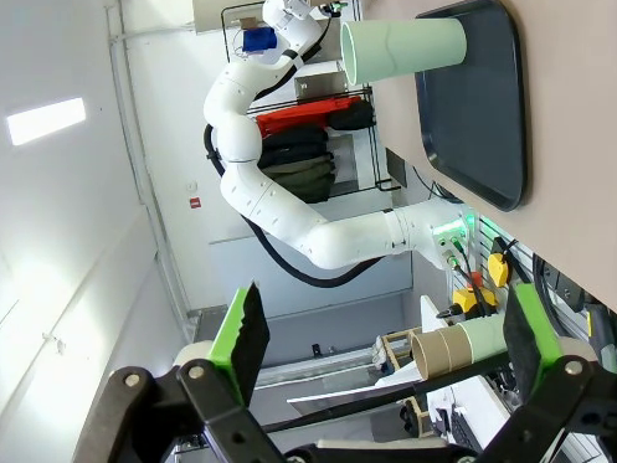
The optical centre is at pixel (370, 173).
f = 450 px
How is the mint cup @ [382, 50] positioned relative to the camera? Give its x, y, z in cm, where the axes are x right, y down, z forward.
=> [1.2, -16.3, 54.5]
